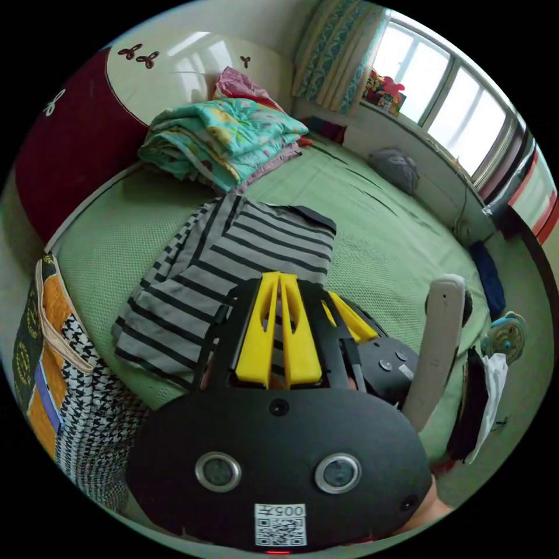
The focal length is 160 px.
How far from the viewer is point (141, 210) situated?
0.317 meters

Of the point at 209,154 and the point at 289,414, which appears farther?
the point at 209,154

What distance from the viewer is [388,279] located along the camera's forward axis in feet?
1.266

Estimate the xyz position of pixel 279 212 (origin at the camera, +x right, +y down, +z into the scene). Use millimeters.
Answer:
(-2, -188, 411)

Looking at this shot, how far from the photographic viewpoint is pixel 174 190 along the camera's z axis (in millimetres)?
373

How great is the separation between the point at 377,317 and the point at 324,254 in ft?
0.600

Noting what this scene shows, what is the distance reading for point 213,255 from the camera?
0.306m

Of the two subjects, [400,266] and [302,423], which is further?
[400,266]

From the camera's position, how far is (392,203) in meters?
0.693

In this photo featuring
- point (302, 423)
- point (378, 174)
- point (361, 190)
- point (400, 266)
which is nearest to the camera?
point (302, 423)

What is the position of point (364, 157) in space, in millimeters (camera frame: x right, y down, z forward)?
(705, -1049, 1020)

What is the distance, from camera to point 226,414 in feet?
0.143

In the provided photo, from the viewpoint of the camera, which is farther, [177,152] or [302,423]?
[177,152]

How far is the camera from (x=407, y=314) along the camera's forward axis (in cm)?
34.5

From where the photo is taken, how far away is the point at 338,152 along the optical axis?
2.922 ft

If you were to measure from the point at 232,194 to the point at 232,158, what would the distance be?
97 mm

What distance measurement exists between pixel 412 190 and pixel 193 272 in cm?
154.3

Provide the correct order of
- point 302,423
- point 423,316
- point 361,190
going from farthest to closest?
1. point 361,190
2. point 423,316
3. point 302,423

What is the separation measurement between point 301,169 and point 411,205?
0.819 metres

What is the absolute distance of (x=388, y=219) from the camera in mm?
576

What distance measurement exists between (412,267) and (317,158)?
0.727 meters

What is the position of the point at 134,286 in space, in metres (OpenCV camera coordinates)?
(-0.281, 0.006, 0.238)

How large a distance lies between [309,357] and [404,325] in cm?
40.1
